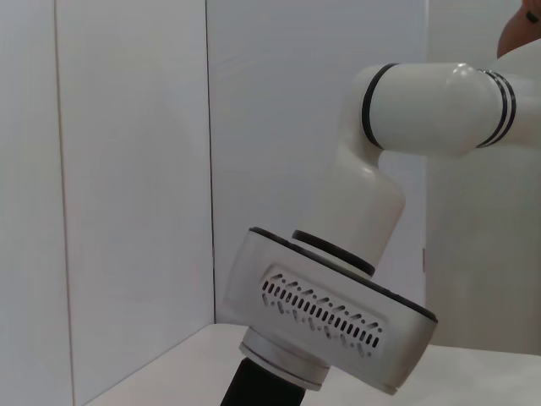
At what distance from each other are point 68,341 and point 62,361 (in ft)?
0.079

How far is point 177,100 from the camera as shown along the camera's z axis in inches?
34.45

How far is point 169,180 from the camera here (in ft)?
2.781

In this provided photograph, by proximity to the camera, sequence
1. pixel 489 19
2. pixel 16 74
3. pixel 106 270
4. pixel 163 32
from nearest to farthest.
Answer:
pixel 16 74 → pixel 106 270 → pixel 163 32 → pixel 489 19

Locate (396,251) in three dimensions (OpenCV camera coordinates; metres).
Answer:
(0.232, 0.081, 0.910)

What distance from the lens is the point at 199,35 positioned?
3.119 ft

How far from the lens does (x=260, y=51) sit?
0.954 meters

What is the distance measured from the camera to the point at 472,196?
189.0 centimetres

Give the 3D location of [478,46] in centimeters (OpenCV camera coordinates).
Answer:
(74.0, -55.2, 180.7)

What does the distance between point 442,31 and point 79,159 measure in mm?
1563

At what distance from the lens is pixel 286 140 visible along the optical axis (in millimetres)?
951

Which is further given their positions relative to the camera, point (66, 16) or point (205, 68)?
point (205, 68)

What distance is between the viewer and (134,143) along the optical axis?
757 millimetres

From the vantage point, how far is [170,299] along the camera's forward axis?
847mm

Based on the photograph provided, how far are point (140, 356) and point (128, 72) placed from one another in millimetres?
417

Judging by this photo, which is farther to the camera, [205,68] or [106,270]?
[205,68]

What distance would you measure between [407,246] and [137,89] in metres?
0.522

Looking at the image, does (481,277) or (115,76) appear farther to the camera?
(481,277)

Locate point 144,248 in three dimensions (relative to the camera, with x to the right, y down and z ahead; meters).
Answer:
(-0.182, 0.064, 0.777)

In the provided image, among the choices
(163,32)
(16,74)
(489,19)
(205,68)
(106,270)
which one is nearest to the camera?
(16,74)

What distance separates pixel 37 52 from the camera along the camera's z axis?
23.09 inches

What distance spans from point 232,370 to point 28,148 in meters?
0.424

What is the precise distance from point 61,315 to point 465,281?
64.26 inches
